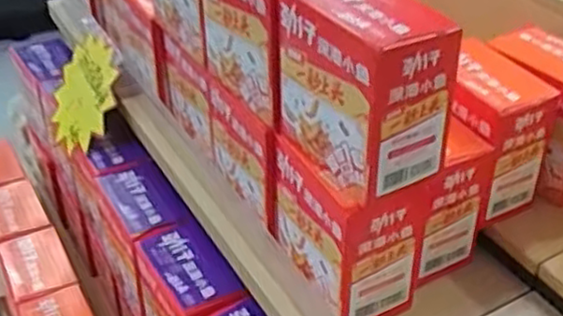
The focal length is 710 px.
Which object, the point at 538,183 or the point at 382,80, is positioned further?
the point at 538,183

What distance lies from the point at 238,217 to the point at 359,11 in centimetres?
28.1

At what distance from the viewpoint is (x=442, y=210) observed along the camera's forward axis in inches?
22.58

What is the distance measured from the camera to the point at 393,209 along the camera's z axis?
514 mm

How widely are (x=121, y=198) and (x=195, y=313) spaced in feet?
0.65

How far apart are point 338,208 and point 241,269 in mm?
191

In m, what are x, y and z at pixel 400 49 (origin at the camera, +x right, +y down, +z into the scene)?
(0.074, -0.068, 0.438)

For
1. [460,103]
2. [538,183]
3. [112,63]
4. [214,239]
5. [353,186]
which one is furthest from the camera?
[112,63]

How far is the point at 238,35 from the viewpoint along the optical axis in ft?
1.97

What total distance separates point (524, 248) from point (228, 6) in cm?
33.2

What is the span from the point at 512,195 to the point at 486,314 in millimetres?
111

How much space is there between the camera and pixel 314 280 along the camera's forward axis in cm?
58.4

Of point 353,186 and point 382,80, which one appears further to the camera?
point 353,186

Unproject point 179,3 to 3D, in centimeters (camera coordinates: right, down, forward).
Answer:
(-9.7, -15.0, 71.4)

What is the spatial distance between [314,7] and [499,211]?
26.8cm

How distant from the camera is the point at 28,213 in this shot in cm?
107.8

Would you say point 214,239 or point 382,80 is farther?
point 214,239

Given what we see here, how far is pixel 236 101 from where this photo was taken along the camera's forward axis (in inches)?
25.25

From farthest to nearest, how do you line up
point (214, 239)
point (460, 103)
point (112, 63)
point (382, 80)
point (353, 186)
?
point (112, 63)
point (214, 239)
point (460, 103)
point (353, 186)
point (382, 80)

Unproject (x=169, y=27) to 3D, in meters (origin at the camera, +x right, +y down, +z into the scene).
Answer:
(-0.113, -0.135, 0.766)

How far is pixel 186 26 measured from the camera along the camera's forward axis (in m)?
0.72

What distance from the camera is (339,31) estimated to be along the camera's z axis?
0.47 metres

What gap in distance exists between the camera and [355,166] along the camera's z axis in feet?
1.61
